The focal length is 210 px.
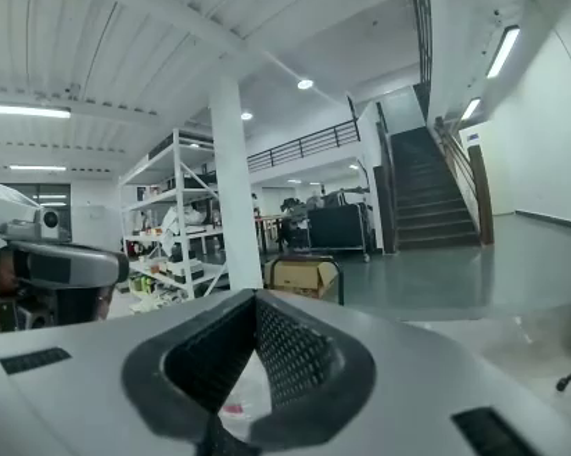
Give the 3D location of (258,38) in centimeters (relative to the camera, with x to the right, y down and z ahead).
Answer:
(-21.2, -180.4, 149.7)

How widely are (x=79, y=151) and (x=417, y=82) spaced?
11028 mm

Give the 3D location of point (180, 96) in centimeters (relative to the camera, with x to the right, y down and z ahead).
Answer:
(-140.2, -175.8, 225.4)

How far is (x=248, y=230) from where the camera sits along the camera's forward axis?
6.752ft

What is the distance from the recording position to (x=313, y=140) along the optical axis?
7.579m

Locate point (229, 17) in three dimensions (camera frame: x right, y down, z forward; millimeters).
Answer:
(-444, -1826, 1229)

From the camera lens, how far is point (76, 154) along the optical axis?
3025mm

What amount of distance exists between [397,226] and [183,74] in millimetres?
3838

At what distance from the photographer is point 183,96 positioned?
2216 millimetres

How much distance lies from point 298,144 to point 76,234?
802.1cm

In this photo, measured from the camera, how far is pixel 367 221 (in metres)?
3.237

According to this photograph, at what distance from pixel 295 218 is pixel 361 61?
5449 mm

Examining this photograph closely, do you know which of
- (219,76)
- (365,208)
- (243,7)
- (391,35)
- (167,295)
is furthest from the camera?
(391,35)

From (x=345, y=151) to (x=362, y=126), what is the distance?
13.004 ft

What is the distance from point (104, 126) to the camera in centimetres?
248.7

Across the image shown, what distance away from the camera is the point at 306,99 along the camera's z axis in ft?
23.205

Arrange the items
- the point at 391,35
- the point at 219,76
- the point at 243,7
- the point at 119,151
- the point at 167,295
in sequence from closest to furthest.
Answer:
the point at 243,7 → the point at 219,76 → the point at 167,295 → the point at 119,151 → the point at 391,35

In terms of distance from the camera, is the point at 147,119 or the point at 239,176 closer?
the point at 239,176

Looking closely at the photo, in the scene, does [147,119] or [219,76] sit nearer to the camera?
[219,76]

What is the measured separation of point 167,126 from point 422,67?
5.745 metres

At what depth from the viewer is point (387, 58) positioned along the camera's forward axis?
198.41 inches

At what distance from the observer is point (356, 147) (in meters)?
6.625

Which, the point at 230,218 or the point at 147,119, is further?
the point at 147,119
